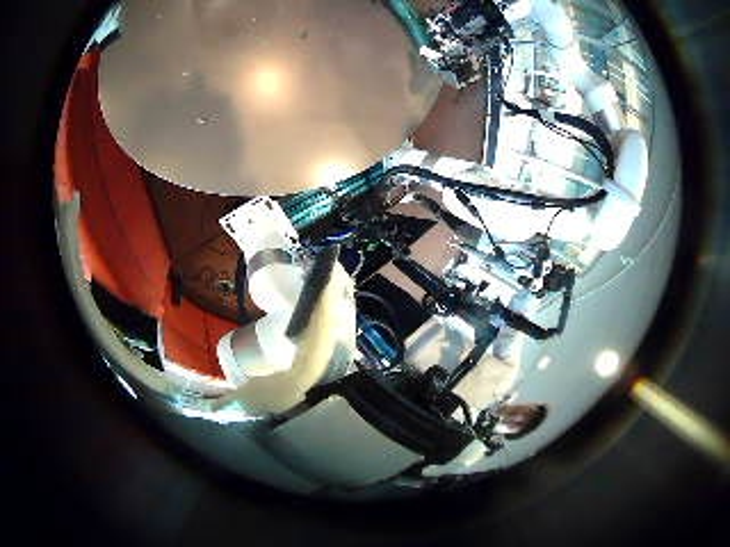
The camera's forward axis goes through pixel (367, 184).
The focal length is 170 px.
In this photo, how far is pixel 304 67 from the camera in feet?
0.814

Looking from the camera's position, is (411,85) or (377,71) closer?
(377,71)

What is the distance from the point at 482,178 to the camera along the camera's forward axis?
32.5 cm

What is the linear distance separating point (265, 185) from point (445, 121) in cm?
202.6

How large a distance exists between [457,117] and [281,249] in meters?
2.329

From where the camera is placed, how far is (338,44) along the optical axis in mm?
263

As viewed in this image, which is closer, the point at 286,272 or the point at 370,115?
the point at 286,272

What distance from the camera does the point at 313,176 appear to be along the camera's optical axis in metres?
0.334

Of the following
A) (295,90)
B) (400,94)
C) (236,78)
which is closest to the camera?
(236,78)

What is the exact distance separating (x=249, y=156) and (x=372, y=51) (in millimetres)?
317

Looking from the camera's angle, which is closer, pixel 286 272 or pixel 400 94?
pixel 286 272

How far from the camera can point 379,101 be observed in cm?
36.3

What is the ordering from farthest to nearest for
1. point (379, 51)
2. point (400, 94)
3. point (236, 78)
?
1. point (400, 94)
2. point (379, 51)
3. point (236, 78)

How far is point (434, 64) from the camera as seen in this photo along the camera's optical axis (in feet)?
1.057

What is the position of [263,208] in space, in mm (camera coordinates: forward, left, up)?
(346, 231, -52)

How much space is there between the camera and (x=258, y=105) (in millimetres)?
231

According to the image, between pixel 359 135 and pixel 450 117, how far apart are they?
1.938 meters

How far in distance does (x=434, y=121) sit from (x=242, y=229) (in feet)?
6.096

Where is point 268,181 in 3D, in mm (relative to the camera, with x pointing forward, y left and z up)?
(282, 178, 7)

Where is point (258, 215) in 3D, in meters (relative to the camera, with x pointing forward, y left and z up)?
(0.341, 0.241, -0.067)

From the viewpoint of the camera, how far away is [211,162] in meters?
0.212

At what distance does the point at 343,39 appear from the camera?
263 millimetres

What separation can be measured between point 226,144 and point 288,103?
0.121 metres
